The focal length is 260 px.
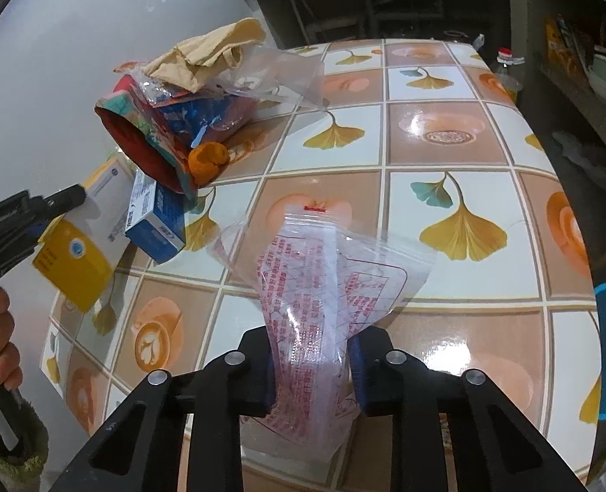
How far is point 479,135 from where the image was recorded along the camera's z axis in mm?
161

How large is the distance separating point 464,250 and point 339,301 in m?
0.079

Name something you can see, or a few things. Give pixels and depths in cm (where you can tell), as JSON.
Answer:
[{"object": "tiled table", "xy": [440, 135], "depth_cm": 17.3}, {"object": "blue box", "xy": [154, 221], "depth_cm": 17.2}, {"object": "clear bag", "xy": [278, 76]}]

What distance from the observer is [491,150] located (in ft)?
0.490

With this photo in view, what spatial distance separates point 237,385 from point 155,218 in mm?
149

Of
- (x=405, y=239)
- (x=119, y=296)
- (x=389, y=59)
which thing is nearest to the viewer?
(x=405, y=239)

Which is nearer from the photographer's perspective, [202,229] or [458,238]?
[458,238]

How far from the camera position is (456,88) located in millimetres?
202

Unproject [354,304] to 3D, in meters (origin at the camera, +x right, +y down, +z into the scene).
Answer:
(0.020, 0.023, 0.100)

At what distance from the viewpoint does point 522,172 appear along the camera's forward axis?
131 millimetres

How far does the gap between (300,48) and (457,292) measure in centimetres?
50.4

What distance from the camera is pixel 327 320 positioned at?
0.299 feet

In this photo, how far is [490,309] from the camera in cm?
10.1

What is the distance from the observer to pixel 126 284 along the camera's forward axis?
207mm

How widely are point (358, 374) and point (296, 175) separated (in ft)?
0.524

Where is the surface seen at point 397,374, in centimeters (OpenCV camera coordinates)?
(2.8, 3.9, 6.9)

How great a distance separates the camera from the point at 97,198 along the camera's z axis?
179 mm

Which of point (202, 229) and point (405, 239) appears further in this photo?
point (202, 229)
